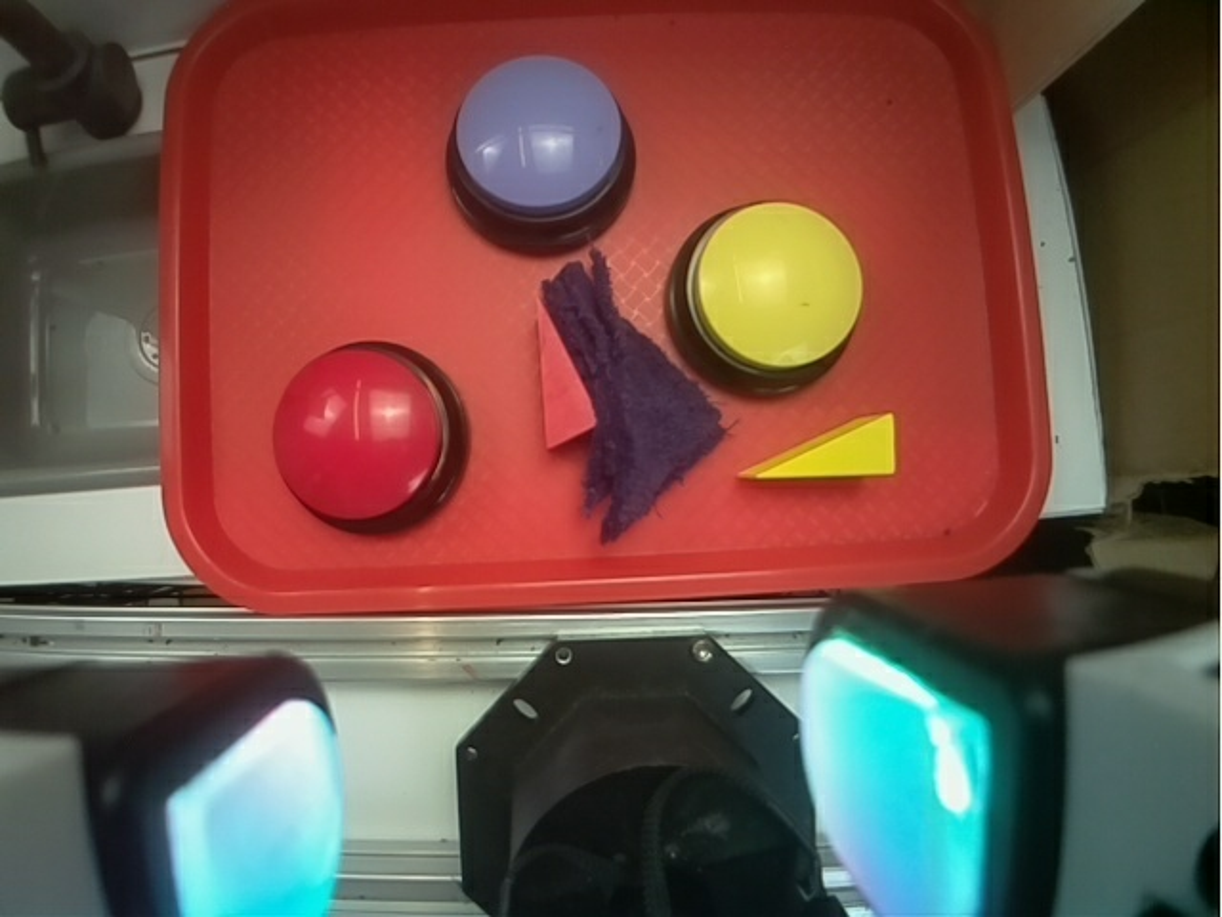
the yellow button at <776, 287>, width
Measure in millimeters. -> My estimate is 72 millimeters.
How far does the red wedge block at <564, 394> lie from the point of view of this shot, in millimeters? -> 262 millimeters.
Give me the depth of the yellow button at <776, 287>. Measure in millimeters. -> Close to 257 millimeters.
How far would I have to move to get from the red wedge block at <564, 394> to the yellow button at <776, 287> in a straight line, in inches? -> I'd say 3.8 inches.
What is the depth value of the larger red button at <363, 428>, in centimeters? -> Depth: 25.1 centimeters.
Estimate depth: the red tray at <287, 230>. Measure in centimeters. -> That's 28.9 centimeters.
